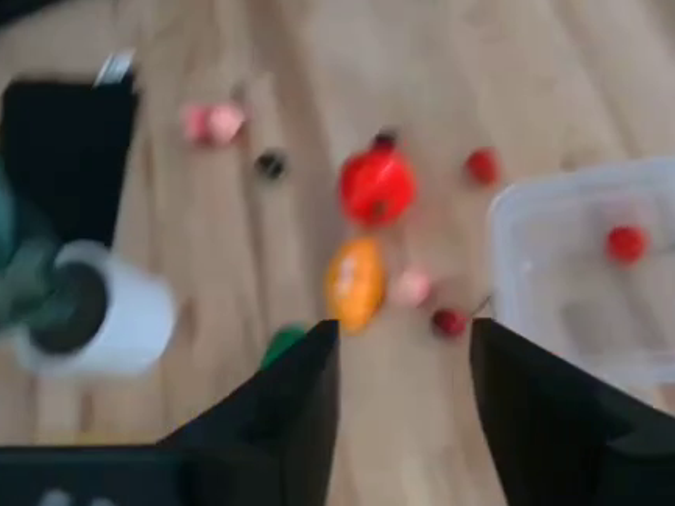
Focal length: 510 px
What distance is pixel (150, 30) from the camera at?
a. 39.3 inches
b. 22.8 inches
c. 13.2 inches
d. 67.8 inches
b. 22.8 inches
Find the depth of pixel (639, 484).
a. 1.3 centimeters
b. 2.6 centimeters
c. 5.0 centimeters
c. 5.0 centimeters
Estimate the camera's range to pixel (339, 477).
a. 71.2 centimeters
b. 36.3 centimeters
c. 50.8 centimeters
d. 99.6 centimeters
b. 36.3 centimeters
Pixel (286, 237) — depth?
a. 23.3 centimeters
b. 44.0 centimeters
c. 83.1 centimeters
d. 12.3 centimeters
b. 44.0 centimeters
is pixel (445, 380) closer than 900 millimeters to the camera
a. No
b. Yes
b. Yes
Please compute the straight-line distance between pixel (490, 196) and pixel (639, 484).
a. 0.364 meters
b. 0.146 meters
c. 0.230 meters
a. 0.364 meters
